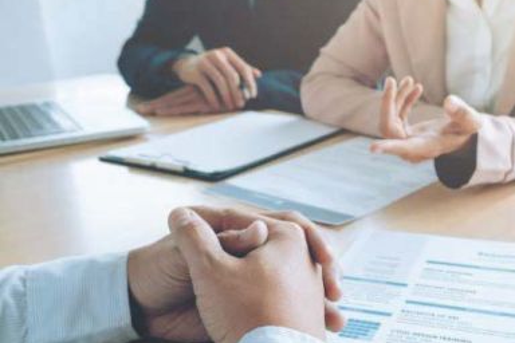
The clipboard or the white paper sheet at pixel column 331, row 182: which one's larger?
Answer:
The clipboard.
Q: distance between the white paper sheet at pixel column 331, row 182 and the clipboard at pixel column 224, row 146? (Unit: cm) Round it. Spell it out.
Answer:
Twenty-five centimetres.
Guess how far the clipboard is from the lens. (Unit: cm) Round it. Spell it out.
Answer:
One hundred fifty-five centimetres.
